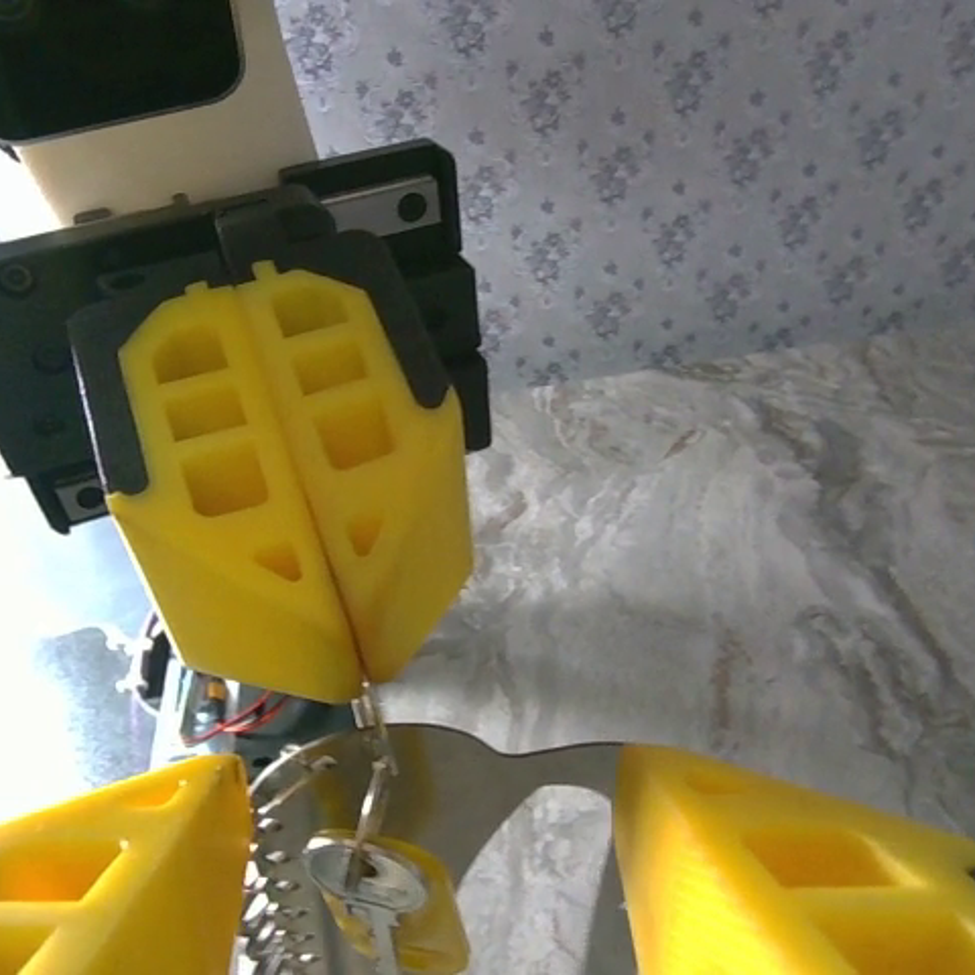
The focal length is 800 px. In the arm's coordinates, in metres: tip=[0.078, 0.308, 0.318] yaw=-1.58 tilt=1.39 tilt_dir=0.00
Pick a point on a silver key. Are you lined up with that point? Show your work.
Silver key: pixel (386, 892)
Going straight down, the gripper lands at: (452, 913)
Error right in the picture ≈ -0.009 m
Error up in the picture ≈ 0.003 m
Picture right, in the arm's axes = (cos(yaw), sin(yaw)) = (cos(-1.58), sin(-1.58)) = (-0.009, -1.000)
Picture up, in the arm's axes = (-sin(yaw), cos(yaw)) = (1.000, -0.009)
Move = error right * picture right + error up * picture up = -0.009 * (-0.009, -1.000) + 0.003 * (1.000, -0.009) = (0.003, 0.009) m
Goal = tip + move = (0.078, 0.308) + (0.003, 0.009) = (0.081, 0.317) m
Distance to move = sqrt(0.003^2 + 0.009^2) = 0.009 m
Lined up (within 0.02 m)? 0.009 < 0.02, so yes
